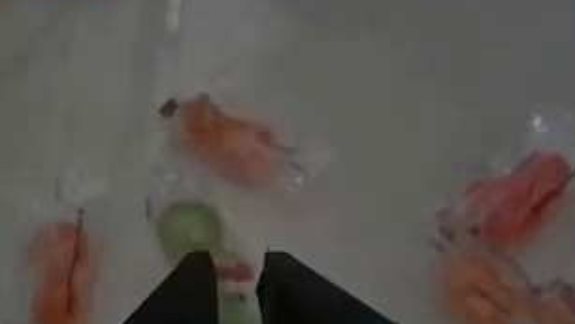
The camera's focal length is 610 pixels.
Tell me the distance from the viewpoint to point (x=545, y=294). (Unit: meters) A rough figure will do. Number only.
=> 0.20
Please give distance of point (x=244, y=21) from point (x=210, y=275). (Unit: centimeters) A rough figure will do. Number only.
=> 25
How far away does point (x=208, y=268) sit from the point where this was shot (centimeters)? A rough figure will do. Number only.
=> 10
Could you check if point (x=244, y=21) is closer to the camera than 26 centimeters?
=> No.
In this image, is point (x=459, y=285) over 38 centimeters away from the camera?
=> No.
